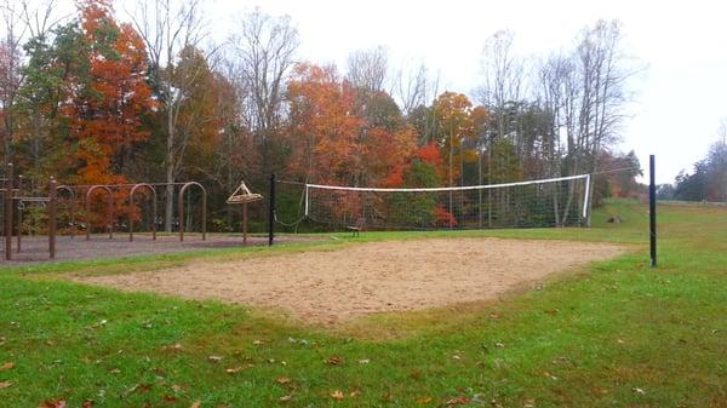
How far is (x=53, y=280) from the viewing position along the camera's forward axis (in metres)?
7.86

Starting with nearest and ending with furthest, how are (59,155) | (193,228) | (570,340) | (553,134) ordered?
(570,340) < (59,155) < (193,228) < (553,134)

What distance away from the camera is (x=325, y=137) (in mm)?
34406

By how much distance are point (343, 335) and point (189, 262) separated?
586 cm

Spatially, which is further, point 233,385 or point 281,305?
point 281,305

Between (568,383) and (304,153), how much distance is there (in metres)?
31.1

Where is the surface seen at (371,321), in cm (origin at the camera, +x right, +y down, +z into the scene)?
(8, 114, 568)

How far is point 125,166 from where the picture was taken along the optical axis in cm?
3025

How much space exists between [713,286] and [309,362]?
583 centimetres

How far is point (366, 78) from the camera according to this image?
41.7 m

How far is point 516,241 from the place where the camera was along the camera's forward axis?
50.9ft

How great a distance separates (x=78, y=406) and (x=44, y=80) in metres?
24.7

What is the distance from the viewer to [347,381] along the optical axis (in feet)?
13.6

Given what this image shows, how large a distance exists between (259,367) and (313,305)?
1949mm

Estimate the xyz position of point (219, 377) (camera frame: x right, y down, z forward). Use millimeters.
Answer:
(-1043, 1258, 4262)

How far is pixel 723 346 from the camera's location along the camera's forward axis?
498 cm

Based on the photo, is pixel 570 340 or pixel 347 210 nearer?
pixel 570 340

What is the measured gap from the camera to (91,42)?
26922mm

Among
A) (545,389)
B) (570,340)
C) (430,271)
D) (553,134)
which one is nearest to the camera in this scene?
(545,389)

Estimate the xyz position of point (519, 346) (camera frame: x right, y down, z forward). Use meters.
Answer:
(1.32, 1.21, 4.96)

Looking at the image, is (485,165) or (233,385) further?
(485,165)

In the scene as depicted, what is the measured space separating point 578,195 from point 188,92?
25.1 meters

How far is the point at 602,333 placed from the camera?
5398 mm
